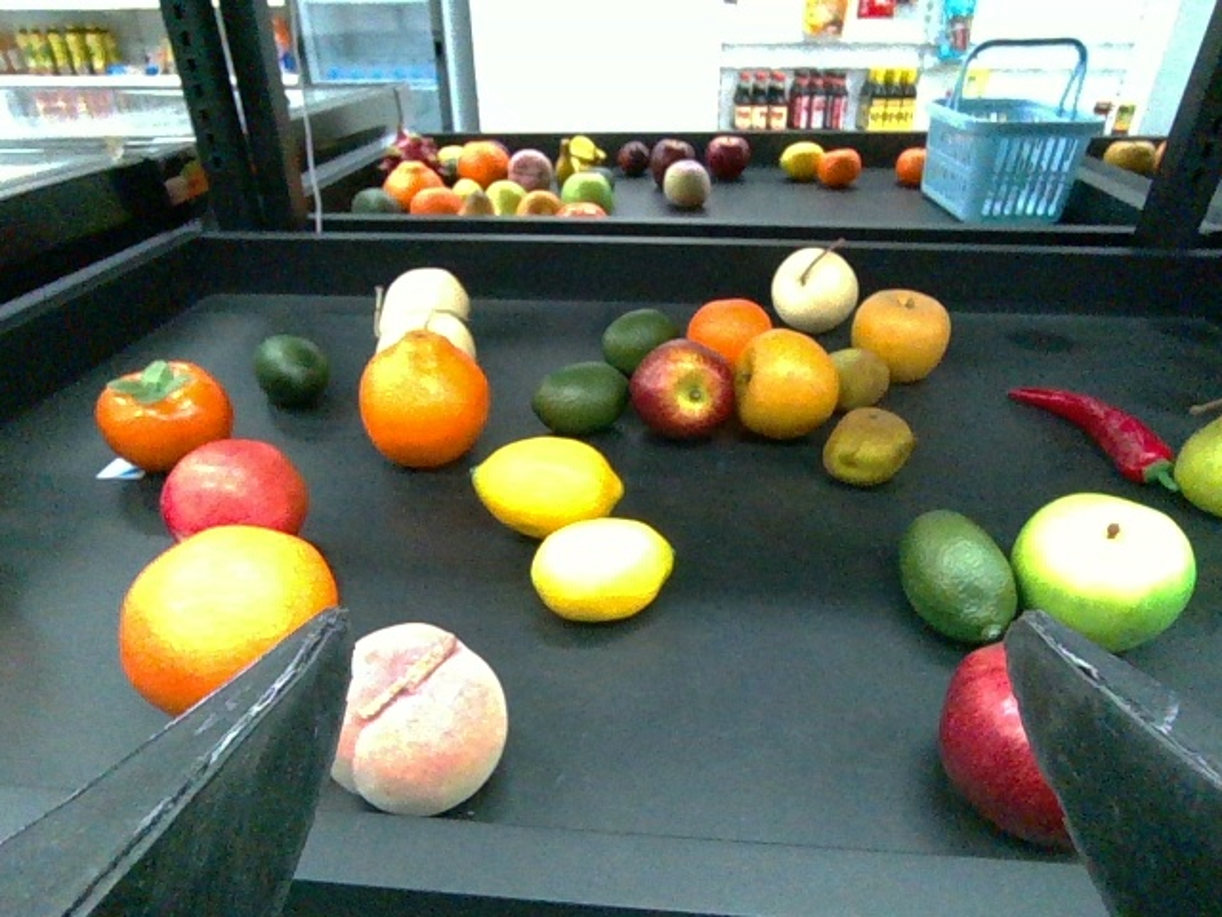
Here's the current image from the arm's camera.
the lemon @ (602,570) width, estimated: 8.6 centimeters.
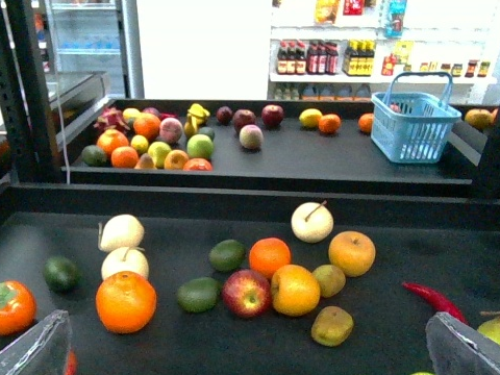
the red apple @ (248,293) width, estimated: 8.1 centimeters.
